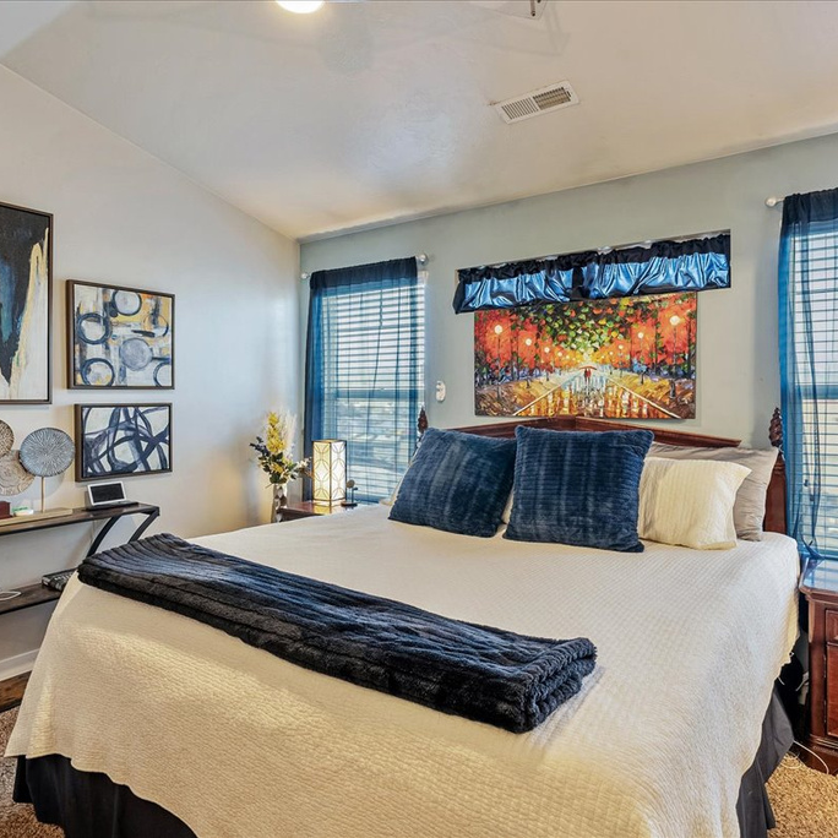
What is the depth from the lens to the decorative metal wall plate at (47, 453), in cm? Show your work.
Opposite edges: (18, 452), (75, 452)
True size across the view ≈ 28.2 cm
Size in the image = 75 - 18 = 57 px
Focal length ≈ 610 px
Depth = focal length * true size / size in the image = 610 * 28.2 / 57 = 301.8 cm
